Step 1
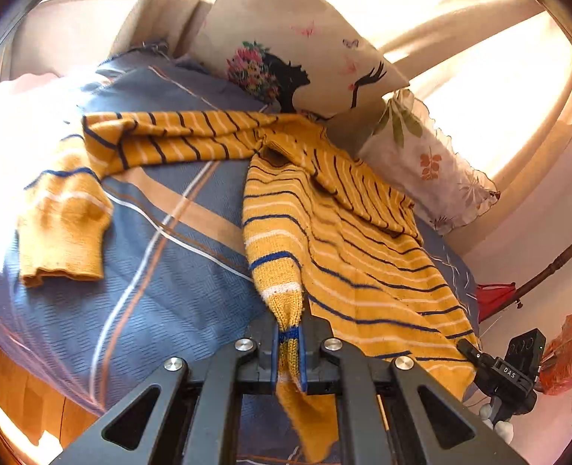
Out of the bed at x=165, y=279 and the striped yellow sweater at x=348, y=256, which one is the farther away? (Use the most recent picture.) The striped yellow sweater.
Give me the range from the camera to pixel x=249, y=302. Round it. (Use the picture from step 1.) 18 centimeters.
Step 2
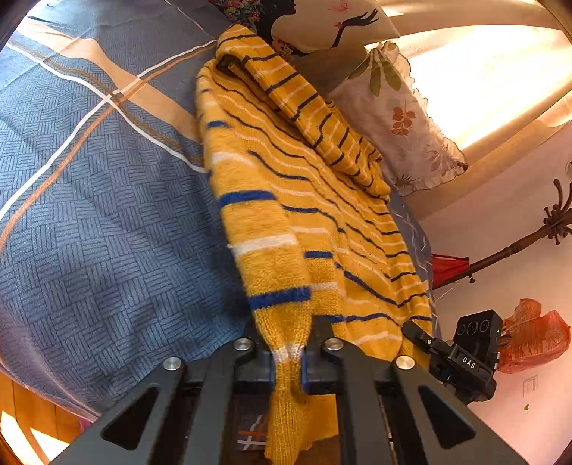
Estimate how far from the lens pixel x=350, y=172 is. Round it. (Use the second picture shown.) 31 centimeters.
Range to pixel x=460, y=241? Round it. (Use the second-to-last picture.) 68 centimeters.
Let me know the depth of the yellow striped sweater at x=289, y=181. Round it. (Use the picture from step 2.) 18 centimeters.
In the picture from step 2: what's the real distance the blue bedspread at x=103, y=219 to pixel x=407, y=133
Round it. 61 centimeters.
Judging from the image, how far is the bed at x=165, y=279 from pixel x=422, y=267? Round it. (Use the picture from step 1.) 36 centimeters.
